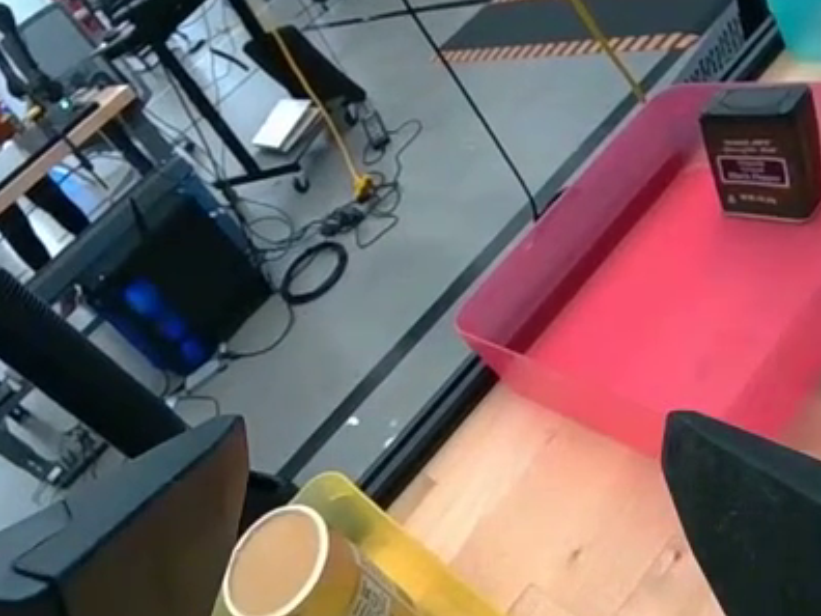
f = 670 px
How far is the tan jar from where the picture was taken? Approximately 11.2 inches
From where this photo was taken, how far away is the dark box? Approximately 16.2 inches
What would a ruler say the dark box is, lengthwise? Approximately 3.4 inches
